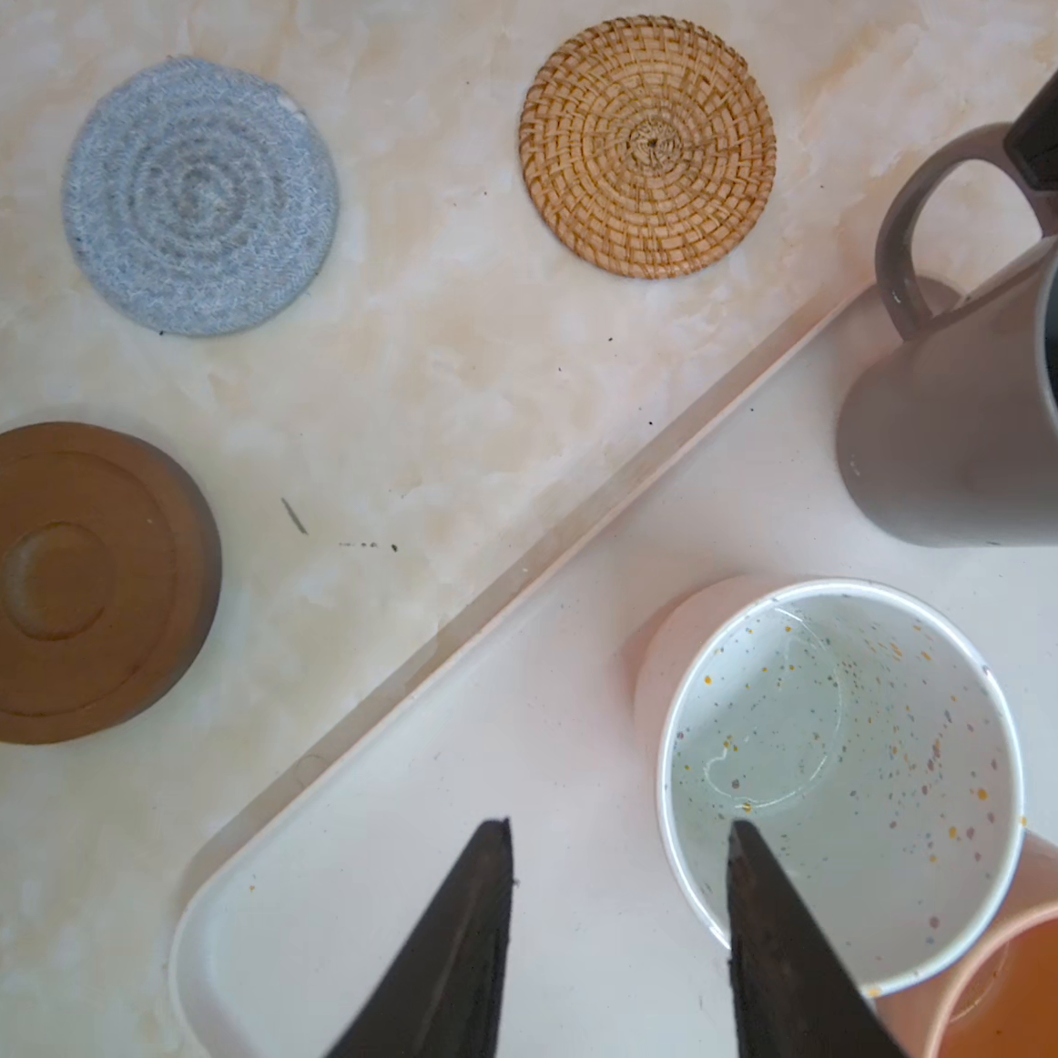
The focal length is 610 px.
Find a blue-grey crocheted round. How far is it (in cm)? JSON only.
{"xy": [200, 183], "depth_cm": 24.4}
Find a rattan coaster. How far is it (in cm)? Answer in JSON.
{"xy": [644, 118], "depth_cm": 25.7}
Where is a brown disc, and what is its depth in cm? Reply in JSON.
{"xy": [55, 577], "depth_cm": 22.6}
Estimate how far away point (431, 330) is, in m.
0.248
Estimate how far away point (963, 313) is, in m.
0.175
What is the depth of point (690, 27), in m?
0.260
